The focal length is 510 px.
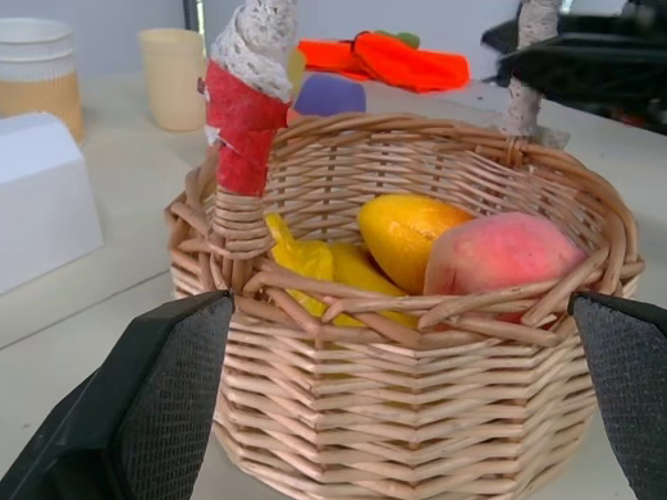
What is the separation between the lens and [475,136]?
0.286 metres

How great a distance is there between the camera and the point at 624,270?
0.537 feet

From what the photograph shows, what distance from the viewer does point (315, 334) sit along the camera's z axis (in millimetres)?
147

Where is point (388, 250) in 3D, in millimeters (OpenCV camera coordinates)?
(27, 0, 245)

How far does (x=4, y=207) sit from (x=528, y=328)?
279 millimetres

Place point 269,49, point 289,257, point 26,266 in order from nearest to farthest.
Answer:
point 269,49
point 289,257
point 26,266

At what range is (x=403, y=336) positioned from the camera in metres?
0.143

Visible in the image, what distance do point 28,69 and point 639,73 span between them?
445 millimetres

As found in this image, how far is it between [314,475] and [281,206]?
0.537ft

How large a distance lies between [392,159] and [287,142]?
6.6cm

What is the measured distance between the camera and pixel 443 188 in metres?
0.309

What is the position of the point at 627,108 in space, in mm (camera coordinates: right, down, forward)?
(137, -67, 231)

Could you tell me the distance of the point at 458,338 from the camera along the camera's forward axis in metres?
0.143

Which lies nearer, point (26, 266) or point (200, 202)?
point (200, 202)

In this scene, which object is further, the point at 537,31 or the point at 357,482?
the point at 537,31

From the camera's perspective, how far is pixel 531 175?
0.870ft

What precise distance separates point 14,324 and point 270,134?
21.8 centimetres

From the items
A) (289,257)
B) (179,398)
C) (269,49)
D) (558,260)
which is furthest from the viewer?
(289,257)

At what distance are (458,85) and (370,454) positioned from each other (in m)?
0.720

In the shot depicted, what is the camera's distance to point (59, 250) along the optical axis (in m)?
0.320

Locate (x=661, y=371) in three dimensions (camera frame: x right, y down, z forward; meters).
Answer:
(0.049, 0.018, 0.071)

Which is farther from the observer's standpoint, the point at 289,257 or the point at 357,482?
the point at 289,257

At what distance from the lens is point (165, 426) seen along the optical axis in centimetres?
7.0
